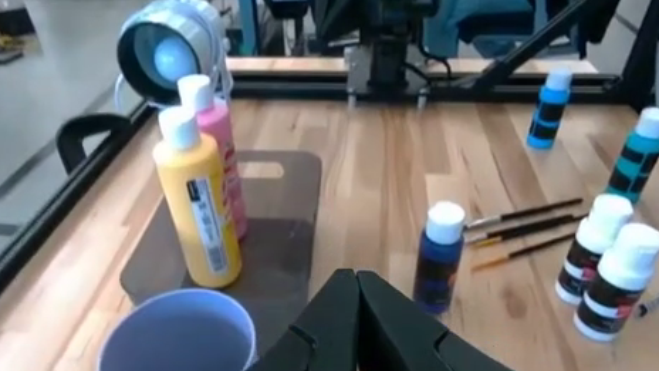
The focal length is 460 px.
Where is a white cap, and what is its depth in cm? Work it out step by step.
Pixel: (445, 213)
Edge pixels: (441, 244), (448, 202)
Span in pixels = sqrt((448 - 441)^2 + (244 - 202)^2) = 43 px
Real span ≈ 3.3 cm
Depth = focal length * real span / span in pixels = 460 * 3.3 / 43 = 35.3 cm
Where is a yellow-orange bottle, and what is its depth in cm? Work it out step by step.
Pixel: (186, 154)
Edge pixels: (170, 204), (222, 189)
Span in pixels = sqrt((222 - 170)^2 + (204 - 189)^2) = 54 px
Real span ≈ 4.3 cm
Depth = focal length * real span / span in pixels = 460 * 4.3 / 54 = 36.6 cm
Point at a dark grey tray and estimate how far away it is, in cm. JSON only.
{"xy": [269, 289], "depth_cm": 42.7}
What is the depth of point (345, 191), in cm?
54.7
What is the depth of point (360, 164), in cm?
59.2
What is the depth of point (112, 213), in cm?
52.9
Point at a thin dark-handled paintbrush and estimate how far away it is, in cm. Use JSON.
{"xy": [543, 245], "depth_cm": 45.5}
